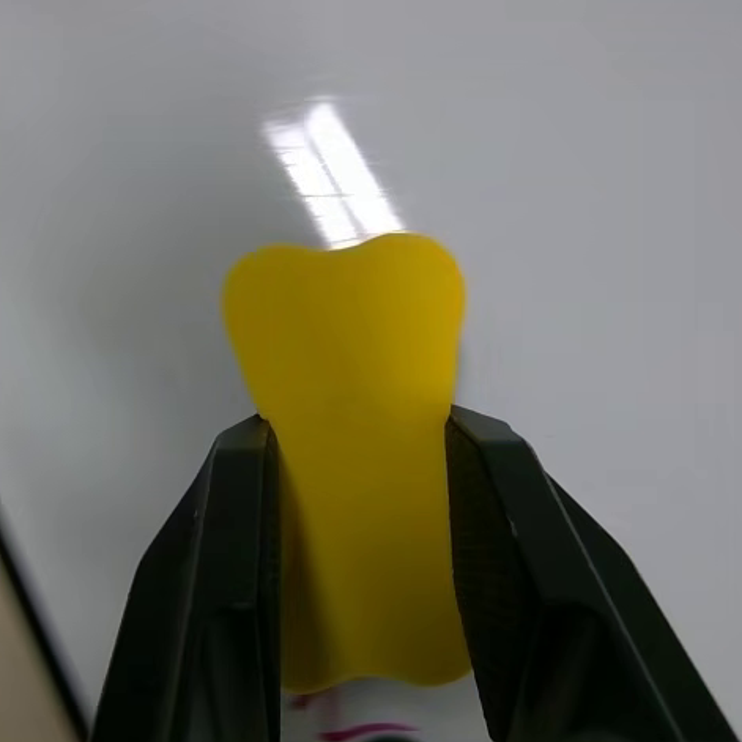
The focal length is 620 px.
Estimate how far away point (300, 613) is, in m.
0.089
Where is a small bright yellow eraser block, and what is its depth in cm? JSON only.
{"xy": [344, 337], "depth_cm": 9.2}
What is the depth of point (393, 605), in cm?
8.8
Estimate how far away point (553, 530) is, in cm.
6.7
